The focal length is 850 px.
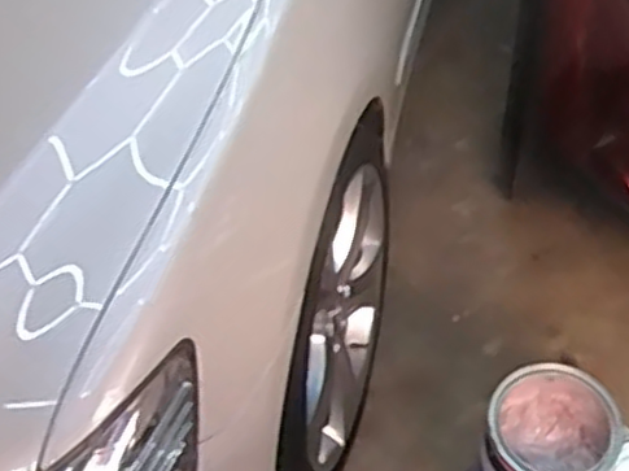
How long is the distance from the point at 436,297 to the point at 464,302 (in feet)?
0.22

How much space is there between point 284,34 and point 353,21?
6.00 inches

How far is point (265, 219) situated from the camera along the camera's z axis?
137.6 cm

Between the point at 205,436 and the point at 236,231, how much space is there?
418mm

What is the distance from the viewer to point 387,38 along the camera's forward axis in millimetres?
1488

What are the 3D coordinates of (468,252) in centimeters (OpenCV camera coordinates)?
(36.6, 4.0, 198.3)

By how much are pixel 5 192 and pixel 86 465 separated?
311mm

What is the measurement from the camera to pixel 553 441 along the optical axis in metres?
1.09

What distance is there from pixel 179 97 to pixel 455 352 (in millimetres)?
1046

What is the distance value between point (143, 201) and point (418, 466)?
39.12 inches

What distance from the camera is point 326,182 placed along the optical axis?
3.850 feet

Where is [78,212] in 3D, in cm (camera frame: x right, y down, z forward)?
(-23.9, -2.4, 93.1)

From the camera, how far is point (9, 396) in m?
1.04

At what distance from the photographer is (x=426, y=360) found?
182.2cm

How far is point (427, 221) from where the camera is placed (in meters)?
2.01

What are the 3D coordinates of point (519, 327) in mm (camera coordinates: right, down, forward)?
(460, 208, 1868)

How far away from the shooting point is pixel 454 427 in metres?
1.76

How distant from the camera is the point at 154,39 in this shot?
3.628ft
